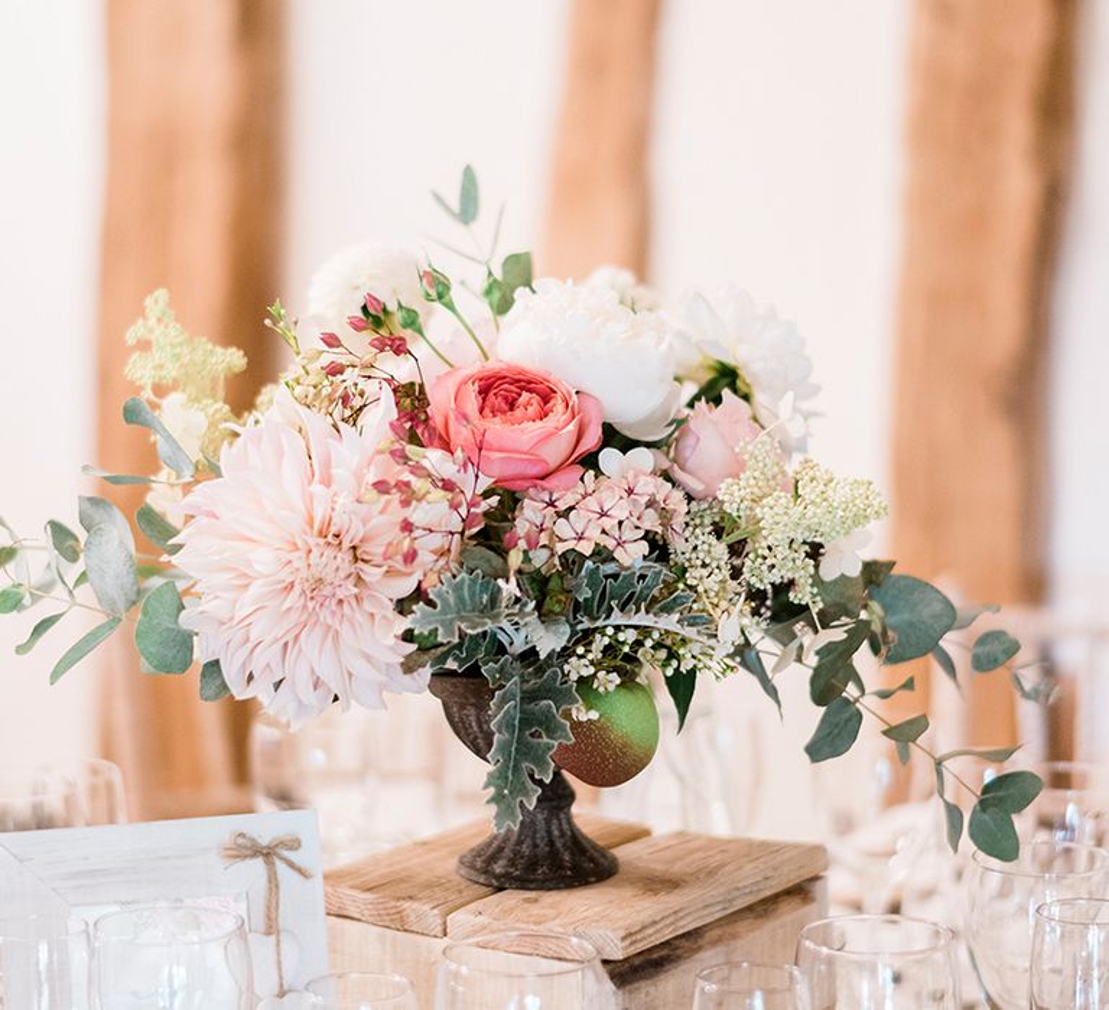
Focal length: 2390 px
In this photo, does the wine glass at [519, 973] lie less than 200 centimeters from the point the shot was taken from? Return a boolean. true
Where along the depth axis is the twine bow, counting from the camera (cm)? 117.0 centimeters, roughly.
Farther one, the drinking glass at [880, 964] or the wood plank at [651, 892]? The wood plank is further.
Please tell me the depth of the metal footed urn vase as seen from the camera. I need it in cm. 127.9 centimeters.
